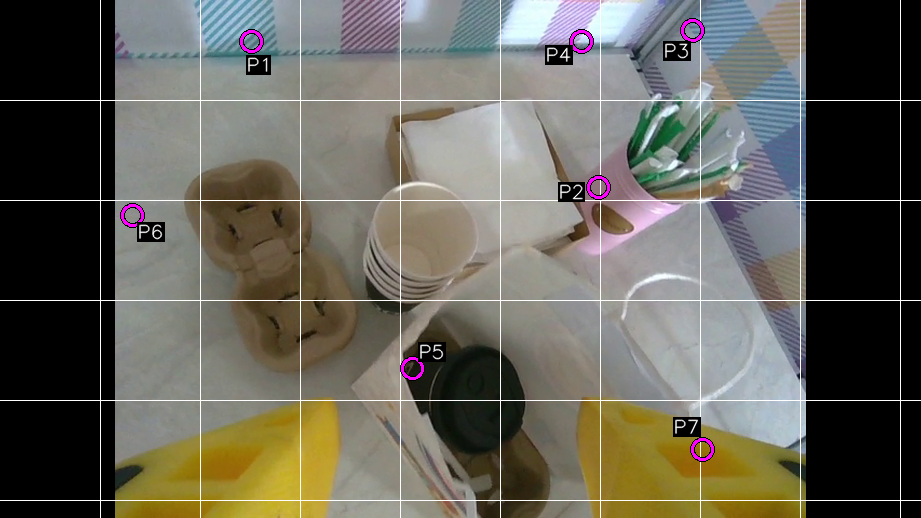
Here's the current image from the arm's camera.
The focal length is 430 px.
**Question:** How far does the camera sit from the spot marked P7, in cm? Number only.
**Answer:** 7.0

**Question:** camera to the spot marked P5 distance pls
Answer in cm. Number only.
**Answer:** 39.0

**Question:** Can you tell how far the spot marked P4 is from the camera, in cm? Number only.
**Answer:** 78.2

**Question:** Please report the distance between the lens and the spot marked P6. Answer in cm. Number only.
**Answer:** 45.2

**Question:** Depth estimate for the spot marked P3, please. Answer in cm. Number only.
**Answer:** 77.0

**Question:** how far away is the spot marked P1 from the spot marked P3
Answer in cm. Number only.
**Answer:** 74.9

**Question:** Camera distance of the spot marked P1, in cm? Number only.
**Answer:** 56.4

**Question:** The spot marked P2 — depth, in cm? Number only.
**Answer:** 52.7

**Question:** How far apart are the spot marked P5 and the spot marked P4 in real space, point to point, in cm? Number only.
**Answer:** 69.8

